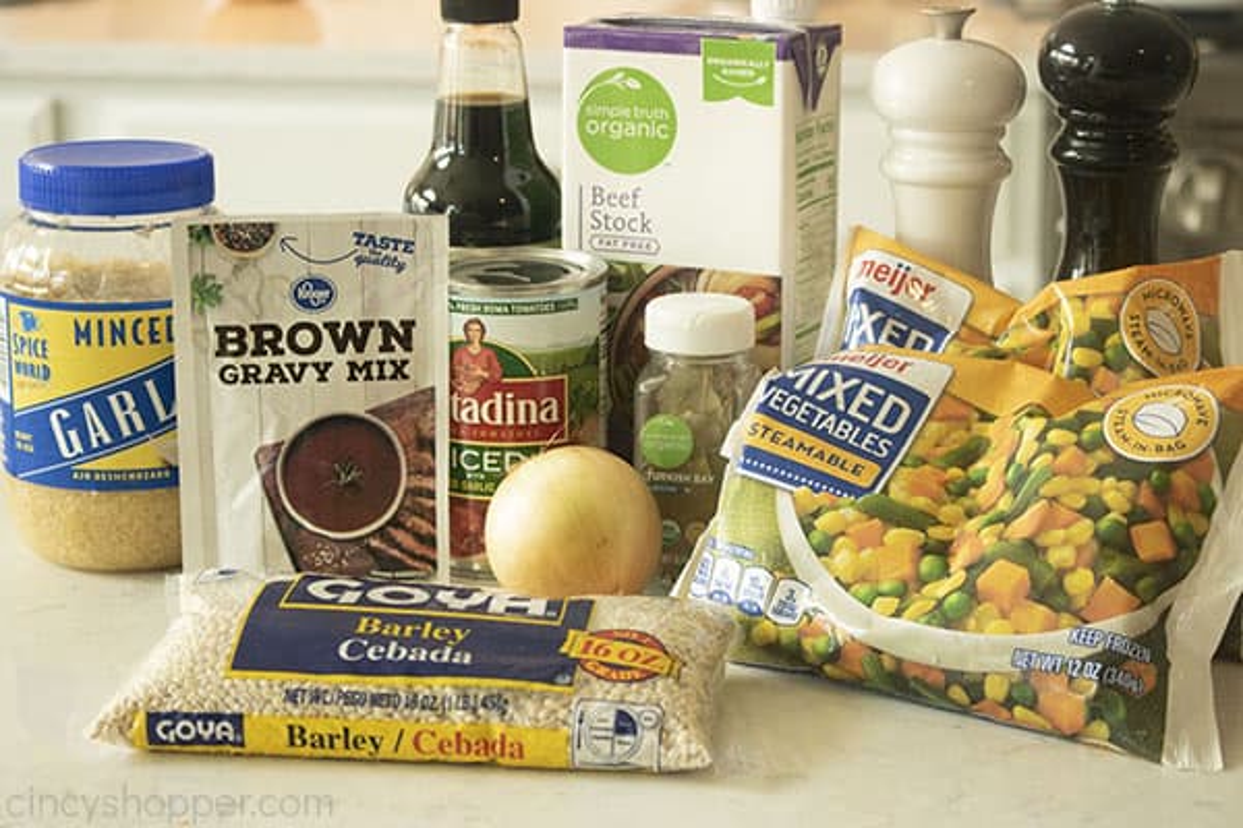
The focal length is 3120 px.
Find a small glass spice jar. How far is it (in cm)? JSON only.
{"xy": [690, 408], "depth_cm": 112.1}
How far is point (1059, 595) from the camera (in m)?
1.016
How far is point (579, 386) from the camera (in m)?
1.120
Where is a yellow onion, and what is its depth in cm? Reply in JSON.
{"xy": [572, 526], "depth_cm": 108.5}
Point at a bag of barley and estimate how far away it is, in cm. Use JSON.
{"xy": [425, 677], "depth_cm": 99.8}
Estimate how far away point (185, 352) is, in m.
1.104
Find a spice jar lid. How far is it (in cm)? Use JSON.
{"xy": [117, 176], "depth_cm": 111.7}
